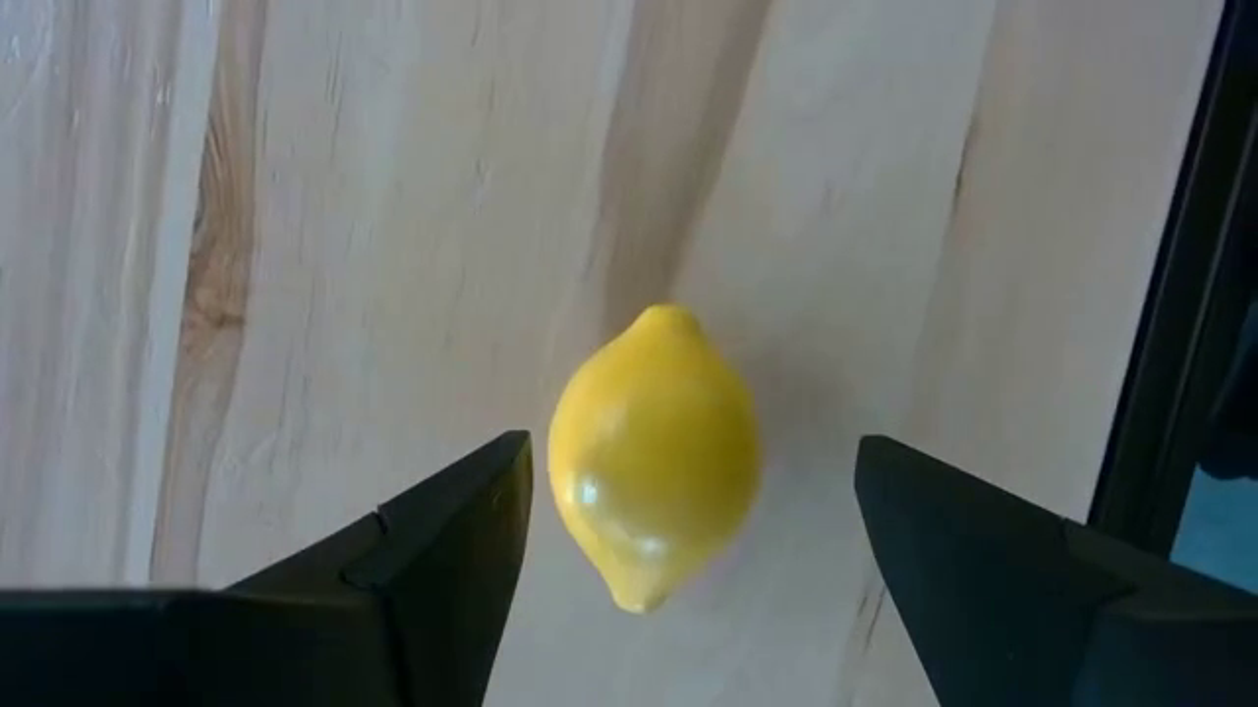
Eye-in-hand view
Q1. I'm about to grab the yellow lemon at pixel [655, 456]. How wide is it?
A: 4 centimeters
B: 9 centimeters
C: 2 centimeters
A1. A

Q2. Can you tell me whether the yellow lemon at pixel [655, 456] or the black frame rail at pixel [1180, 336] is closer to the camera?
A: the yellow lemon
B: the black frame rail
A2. A

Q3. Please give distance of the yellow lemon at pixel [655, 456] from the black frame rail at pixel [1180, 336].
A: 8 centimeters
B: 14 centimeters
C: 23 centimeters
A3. B

